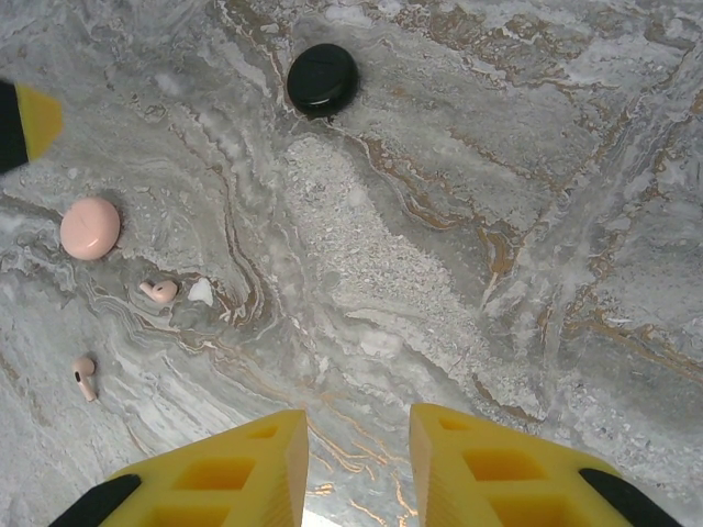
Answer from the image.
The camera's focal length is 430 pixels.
Tell me which of the pink case @ column 89, row 226 and the table @ column 495, row 220 sits nearer to the lens. Tell me briefly.
=> Closer: the table
Ignore everything else; how wide is the pink case @ column 89, row 226, in centimetres? Tell me briefly.
=> Looks like 4.8 centimetres.
